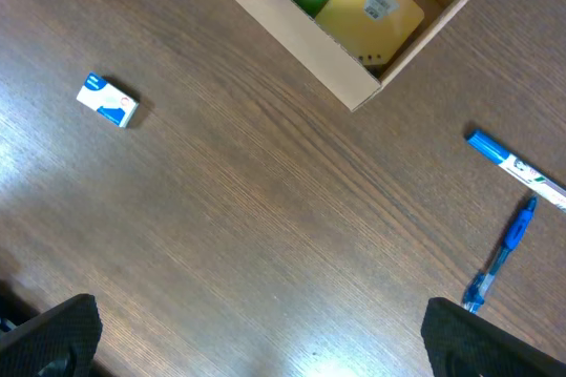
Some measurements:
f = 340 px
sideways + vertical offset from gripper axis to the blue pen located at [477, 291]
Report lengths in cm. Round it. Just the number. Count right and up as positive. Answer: (21, -16)
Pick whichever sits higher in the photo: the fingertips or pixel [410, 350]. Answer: the fingertips
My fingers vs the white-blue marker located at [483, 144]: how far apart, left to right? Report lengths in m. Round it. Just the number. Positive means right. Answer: 0.21
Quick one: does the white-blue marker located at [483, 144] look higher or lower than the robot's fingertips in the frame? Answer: higher
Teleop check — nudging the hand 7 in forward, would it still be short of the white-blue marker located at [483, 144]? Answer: yes
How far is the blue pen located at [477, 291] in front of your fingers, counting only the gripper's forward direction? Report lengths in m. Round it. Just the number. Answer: 0.19
